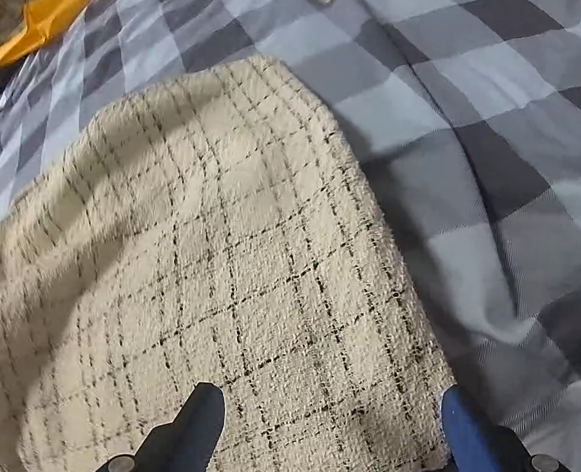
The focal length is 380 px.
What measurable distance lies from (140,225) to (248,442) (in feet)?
0.56

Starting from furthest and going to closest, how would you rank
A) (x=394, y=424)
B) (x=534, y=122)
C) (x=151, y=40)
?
(x=151, y=40), (x=534, y=122), (x=394, y=424)

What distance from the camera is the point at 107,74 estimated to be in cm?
44.2

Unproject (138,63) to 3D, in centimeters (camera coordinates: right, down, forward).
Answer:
(-19.0, -21.7, 40.7)

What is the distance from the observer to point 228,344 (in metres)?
0.19

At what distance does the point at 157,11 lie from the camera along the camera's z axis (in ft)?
1.59

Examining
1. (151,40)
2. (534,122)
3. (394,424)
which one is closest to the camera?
(394,424)

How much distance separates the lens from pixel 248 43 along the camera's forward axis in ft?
1.14

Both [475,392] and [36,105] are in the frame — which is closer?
[475,392]

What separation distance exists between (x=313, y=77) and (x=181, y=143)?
0.380 feet

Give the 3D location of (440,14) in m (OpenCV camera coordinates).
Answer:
(0.118, -0.194, 0.264)

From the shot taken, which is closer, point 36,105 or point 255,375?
point 255,375

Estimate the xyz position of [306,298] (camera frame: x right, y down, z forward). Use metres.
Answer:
(0.008, 0.032, 0.189)

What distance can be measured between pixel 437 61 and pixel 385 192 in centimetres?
12.4

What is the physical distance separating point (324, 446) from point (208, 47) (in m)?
0.38

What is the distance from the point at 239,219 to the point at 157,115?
0.14 metres

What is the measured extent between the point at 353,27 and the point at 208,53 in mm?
151

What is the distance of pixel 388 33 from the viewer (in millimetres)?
277

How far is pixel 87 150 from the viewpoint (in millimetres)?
286

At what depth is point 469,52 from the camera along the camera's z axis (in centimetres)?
24.5

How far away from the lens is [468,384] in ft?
0.54

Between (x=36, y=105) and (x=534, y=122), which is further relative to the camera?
(x=36, y=105)

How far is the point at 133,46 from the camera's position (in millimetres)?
448
